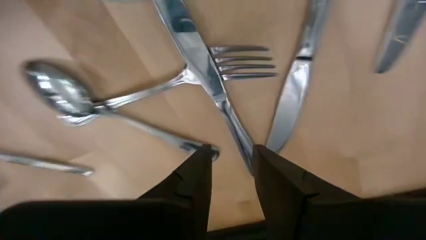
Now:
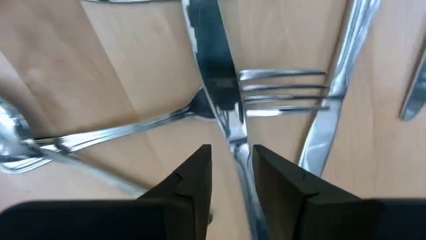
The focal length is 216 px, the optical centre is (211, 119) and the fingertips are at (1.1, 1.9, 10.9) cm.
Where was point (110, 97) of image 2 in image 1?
[133, 69]
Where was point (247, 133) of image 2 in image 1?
[227, 92]
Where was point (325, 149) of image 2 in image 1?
[299, 99]
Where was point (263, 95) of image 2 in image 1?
[229, 65]
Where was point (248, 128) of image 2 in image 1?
[226, 89]
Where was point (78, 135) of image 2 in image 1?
[116, 98]
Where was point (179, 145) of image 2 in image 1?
[185, 102]
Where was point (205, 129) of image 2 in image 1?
[199, 91]
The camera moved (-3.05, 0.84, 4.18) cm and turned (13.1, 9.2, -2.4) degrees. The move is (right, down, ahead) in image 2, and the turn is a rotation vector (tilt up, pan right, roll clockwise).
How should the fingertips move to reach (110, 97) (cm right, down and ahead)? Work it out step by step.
In image 1: (133, 69)
Lens distortion: small
Without the rotation = (133, 69) rotated by (-13.1, -9.2, 2.4) degrees = (95, 113)
Shift in y = 113 - 97 = 16 px
Pixels from centre = 113 - 119 = -6 px
Depth = (focal length * move down - pixels from centre * move ahead) / shift = (216 * 0.84 - (-6) * 4.18) / 16 = (181.44 - (-25.08)) / 16 = 206.52 / 16 = 12.9 cm
Right of the camera = (x - centre x) * depth / focal length = (110 - 211) * 12.9 / 216 = -6.0 cm
Down from the camera = (y - centre y) * depth / focal length = (97 - 119) * 12.9 / 216 = -1.3 cm
From the fingertips = (right, down, depth) - fingertips = (-6.0, -1.3, 12.9) - (1.1, 1.9, 10.9) = (-7.1, -3.2, 2.0) cm
Between the fingers? no
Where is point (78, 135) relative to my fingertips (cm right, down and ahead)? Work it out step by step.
In image 1: (116, 98)
Lens distortion: small
Without the rotation = (116, 98) rotated by (-13.1, -9.2, 2.4) degrees = (71, 143)
Shift in y = 143 - 135 = 8 px, too small to triangulate
Estimated depth ≈ 13.1 cm
Right of the camera = (x - centre x) * depth / focal length = (78 - 211) * 13.1 / 216 = -8.1 cm
Down from the camera = (y - centre y) * depth / focal length = (135 - 119) * 13.1 / 216 = 1.0 cm
From the fingertips = (right, down, depth) - fingertips = (-8.1, 1.0, 13.1) - (1.1, 1.9, 10.9) = (-9.2, -0.9, 2.2) cm
Between the fingers? no
